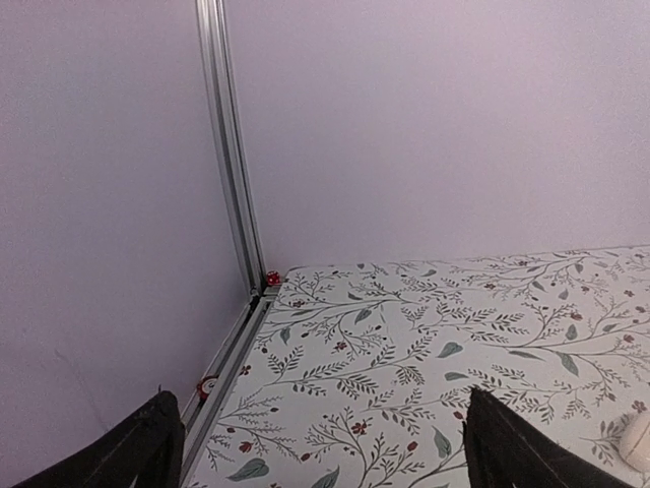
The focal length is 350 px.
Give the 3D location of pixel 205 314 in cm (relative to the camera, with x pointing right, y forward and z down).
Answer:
(-15.0, 42.3, 9.6)

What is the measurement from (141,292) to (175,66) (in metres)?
0.268

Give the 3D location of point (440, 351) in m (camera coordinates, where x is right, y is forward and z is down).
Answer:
(0.123, 0.334, 0.116)

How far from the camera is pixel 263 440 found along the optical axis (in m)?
0.257

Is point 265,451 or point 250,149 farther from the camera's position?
point 250,149

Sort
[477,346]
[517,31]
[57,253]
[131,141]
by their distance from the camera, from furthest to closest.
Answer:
[517,31] > [477,346] > [131,141] > [57,253]

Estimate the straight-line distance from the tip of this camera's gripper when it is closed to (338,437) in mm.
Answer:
196

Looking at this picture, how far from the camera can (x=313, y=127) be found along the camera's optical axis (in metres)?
0.473

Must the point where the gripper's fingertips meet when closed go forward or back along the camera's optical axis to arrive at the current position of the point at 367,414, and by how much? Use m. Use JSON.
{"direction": "forward", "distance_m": 0.181}

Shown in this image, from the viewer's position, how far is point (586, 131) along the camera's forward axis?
15.93 inches

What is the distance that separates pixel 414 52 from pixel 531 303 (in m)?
0.364

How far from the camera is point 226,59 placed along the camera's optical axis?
1.447 ft

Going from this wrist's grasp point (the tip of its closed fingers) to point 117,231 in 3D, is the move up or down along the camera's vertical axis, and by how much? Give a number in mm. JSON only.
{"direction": "up", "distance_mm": 60}

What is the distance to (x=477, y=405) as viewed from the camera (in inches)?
3.56

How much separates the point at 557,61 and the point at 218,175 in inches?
20.74

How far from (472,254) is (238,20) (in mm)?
501

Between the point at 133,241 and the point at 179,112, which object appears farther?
the point at 179,112

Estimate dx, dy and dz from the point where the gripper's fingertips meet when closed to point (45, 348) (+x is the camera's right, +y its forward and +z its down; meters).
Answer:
(-0.198, 0.090, 0.025)

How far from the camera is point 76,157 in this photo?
8.83 inches

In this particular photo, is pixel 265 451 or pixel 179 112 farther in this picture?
pixel 179 112

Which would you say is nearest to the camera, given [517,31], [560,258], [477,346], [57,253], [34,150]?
[34,150]

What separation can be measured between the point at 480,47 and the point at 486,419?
47.6cm

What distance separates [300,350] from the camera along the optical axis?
36.8 cm

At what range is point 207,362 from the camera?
41.3 cm

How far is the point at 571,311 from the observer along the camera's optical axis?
1.125 ft

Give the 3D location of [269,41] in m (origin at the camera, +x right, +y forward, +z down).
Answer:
(-0.074, 0.431, -0.280)

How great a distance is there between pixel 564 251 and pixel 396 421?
0.424 m
